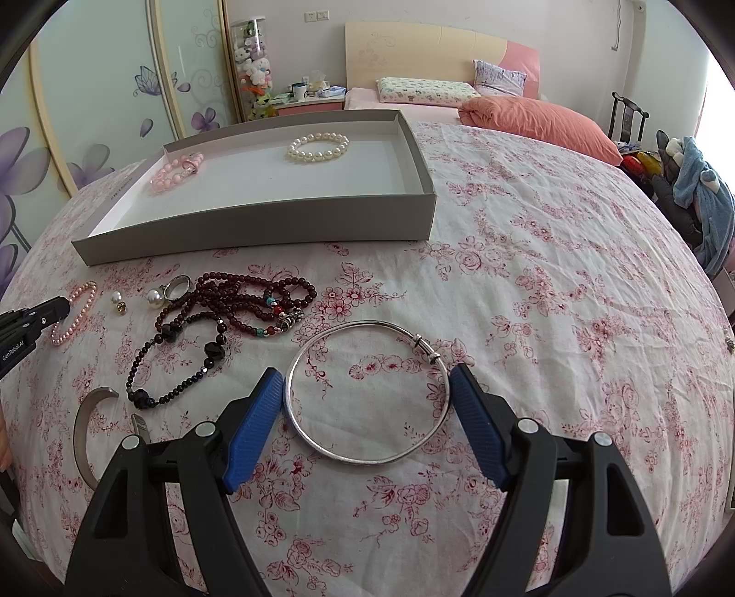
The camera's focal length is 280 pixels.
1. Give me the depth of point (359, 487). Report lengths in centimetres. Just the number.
9.3
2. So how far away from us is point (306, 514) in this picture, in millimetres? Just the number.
85
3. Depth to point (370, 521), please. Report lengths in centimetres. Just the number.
8.4
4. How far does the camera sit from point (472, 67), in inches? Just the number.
56.7
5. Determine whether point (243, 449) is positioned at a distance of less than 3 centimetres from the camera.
Nope
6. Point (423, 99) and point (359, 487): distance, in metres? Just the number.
1.816
